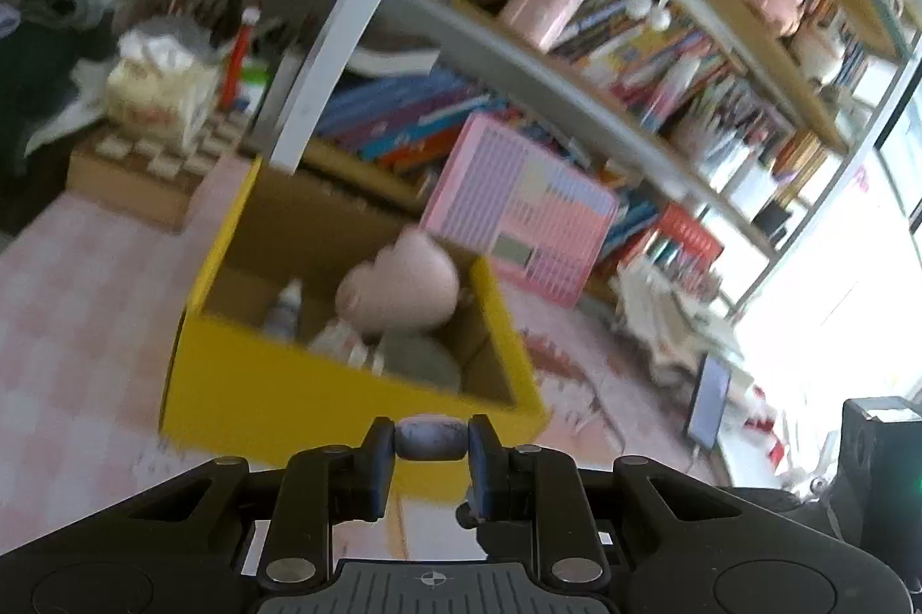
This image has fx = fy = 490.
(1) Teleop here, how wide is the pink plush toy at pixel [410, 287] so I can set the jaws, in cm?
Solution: about 10.4 cm
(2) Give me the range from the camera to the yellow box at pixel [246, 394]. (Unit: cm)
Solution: about 26.2 cm
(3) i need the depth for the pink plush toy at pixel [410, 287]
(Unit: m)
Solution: about 0.411 m
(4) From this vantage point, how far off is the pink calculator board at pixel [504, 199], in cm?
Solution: about 73.5 cm
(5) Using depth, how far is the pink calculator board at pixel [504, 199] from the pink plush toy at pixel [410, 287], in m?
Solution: about 0.380 m
